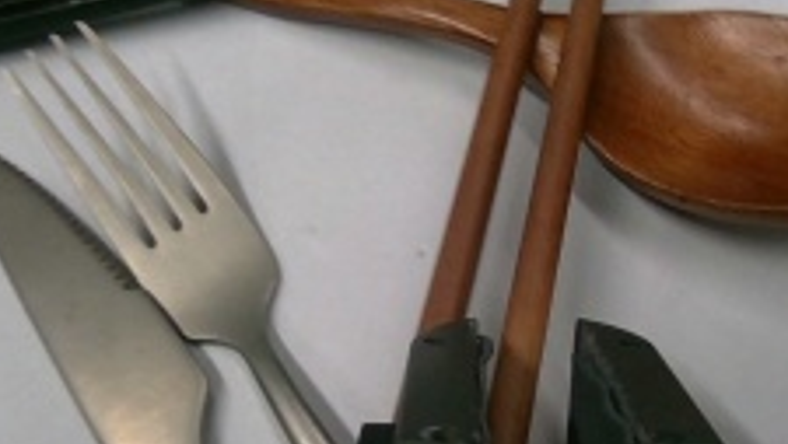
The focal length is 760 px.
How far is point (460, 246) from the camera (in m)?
0.105
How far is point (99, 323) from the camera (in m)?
0.137
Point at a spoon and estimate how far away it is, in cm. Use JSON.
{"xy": [772, 120], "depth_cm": 12.1}
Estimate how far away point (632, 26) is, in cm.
13.4
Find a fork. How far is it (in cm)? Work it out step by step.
Pixel: (183, 232)
Endpoints: (148, 293), (249, 218)
Apparent size = sqrt((249 - 148)**2 + (293 - 218)**2) = 126 px
Real size ~ 2.3 cm
Distance from the camera = focal length * real size / apparent size = 760 * 2.3 / 126 = 13.9 cm
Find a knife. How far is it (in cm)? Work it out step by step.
Pixel: (120, 354)
Endpoints: (64, 376), (165, 318)
Apparent size = sqrt((165 - 64)**2 + (376 - 318)**2) = 116 px
Real size ~ 2.0 cm
Distance from the camera = focal length * real size / apparent size = 760 * 2.0 / 116 = 13.1 cm
